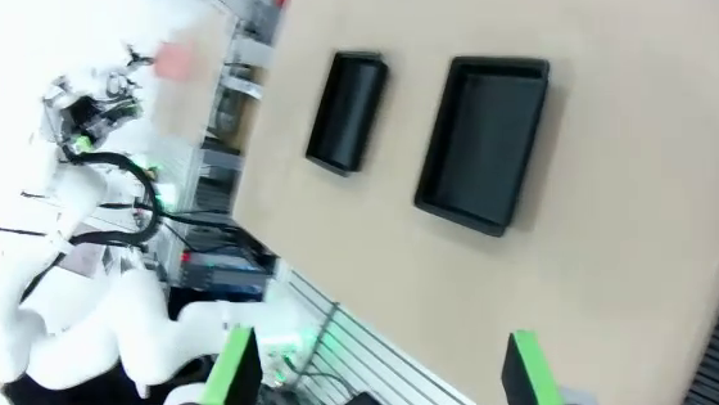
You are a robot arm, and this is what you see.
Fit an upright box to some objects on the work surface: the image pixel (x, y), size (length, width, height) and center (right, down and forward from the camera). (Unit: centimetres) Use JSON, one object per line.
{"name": "black rectangular tray", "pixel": [489, 111], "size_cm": [19.1, 13.7, 2.9], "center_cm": [14.1, -6.9, 49.9]}

